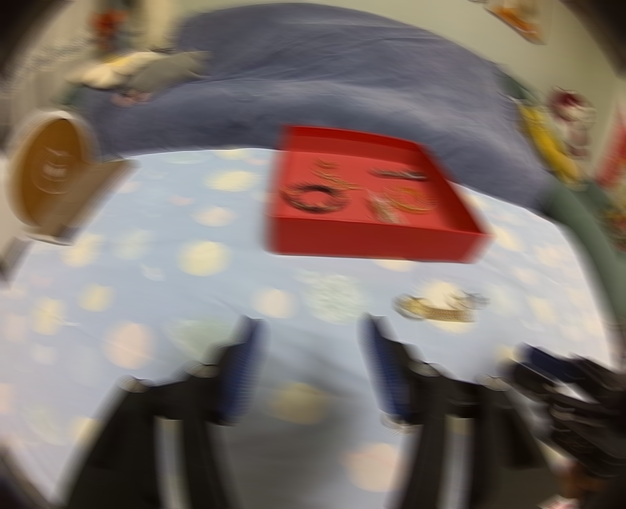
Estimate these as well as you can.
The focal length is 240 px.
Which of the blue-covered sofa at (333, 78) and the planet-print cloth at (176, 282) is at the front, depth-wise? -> the planet-print cloth
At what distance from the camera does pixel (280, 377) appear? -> 167 mm
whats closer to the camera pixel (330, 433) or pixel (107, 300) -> pixel (330, 433)
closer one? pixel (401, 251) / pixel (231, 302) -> pixel (231, 302)
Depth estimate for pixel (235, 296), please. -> 206 mm
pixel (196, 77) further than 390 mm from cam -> yes
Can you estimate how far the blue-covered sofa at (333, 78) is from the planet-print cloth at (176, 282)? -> 1070 mm
